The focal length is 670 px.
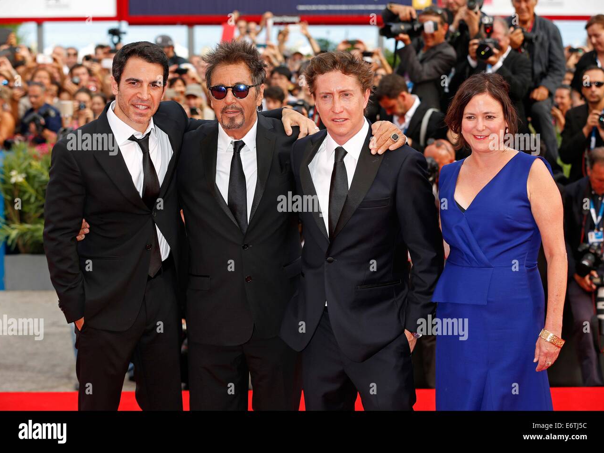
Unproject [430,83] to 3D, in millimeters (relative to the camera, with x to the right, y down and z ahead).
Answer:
(1161, -1292, 5999)

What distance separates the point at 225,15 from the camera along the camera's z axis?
1792 centimetres

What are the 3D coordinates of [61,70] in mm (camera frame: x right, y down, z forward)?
(-3764, -2442, 10418)

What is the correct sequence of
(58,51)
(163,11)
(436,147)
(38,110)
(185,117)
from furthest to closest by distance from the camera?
1. (163,11)
2. (58,51)
3. (38,110)
4. (436,147)
5. (185,117)

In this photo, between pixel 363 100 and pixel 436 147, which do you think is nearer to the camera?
pixel 363 100

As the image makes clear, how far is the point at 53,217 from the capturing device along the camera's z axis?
2923 millimetres

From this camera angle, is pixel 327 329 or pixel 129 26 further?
pixel 129 26

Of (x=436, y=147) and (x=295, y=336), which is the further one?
(x=436, y=147)

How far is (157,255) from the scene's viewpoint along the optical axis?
10.0ft

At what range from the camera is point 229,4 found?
1808 cm

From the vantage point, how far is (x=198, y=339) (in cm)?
303

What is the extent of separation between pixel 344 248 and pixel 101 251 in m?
1.12

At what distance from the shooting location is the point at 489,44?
5.53 m

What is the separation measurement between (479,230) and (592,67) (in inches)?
151

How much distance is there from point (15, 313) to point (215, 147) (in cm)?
456

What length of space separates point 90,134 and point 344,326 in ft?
4.62

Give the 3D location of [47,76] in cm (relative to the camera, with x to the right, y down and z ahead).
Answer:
(-365, -216, 954)

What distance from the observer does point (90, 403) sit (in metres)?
3.05

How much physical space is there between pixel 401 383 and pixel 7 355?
173 inches

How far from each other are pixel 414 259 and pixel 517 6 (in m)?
4.66

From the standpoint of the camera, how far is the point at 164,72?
10.1 ft

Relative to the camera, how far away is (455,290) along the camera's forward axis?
2749 millimetres
